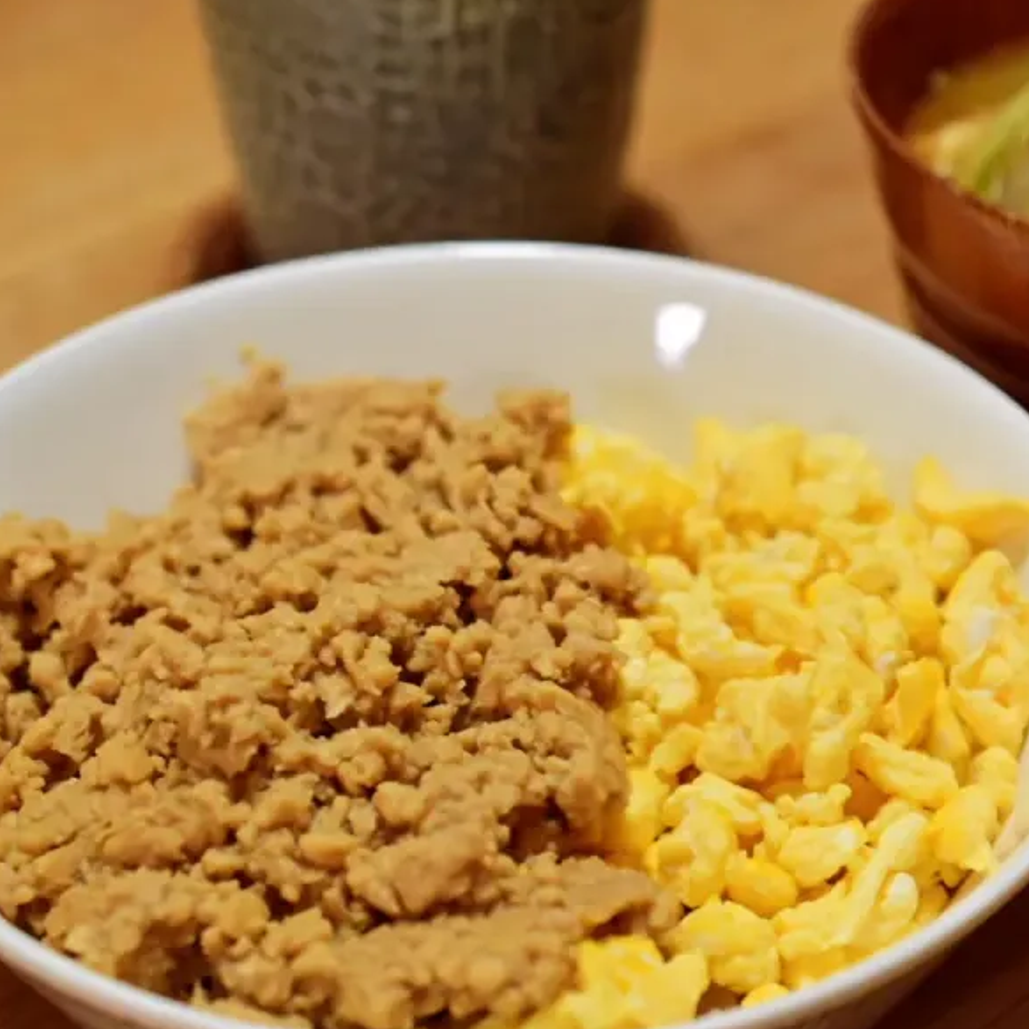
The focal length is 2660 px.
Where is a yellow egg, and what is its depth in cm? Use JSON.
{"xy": [800, 711], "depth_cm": 38.4}
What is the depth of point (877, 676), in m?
0.396
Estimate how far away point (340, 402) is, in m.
0.433
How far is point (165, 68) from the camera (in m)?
0.598
